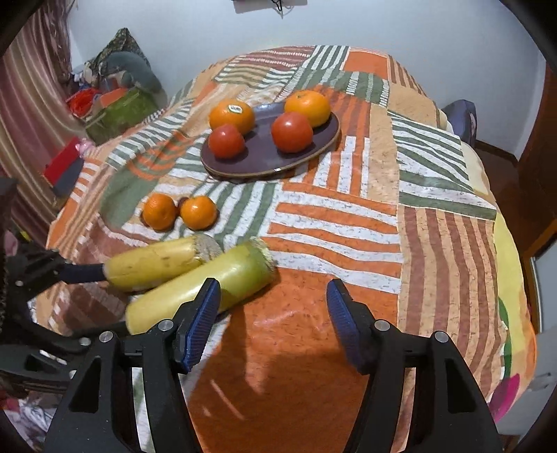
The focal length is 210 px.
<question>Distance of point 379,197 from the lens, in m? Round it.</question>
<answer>Somewhere near 0.19 meters.</answer>
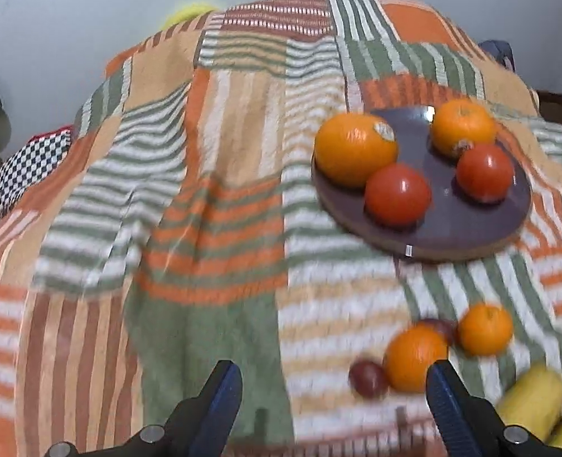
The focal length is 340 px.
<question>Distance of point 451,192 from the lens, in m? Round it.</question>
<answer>Somewhere near 0.27 meters.</answer>
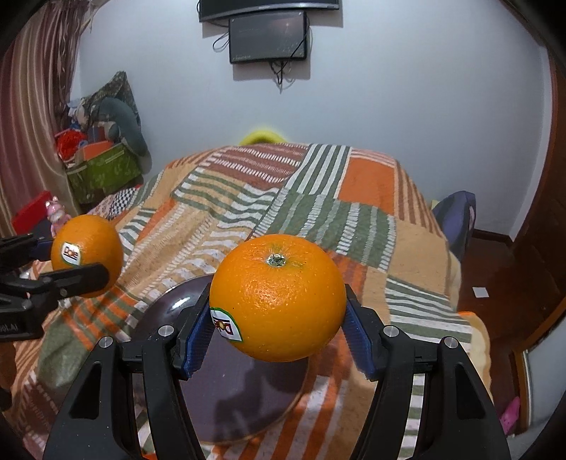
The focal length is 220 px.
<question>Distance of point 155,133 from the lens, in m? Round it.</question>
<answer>Somewhere near 1.22 meters.</answer>
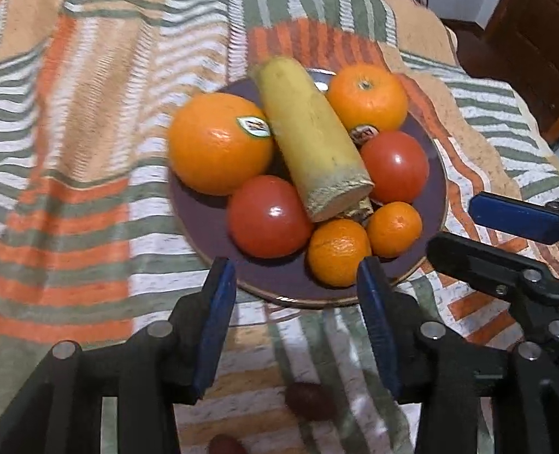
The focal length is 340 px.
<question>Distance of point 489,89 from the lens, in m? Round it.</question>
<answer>Somewhere near 0.31 meters.</answer>
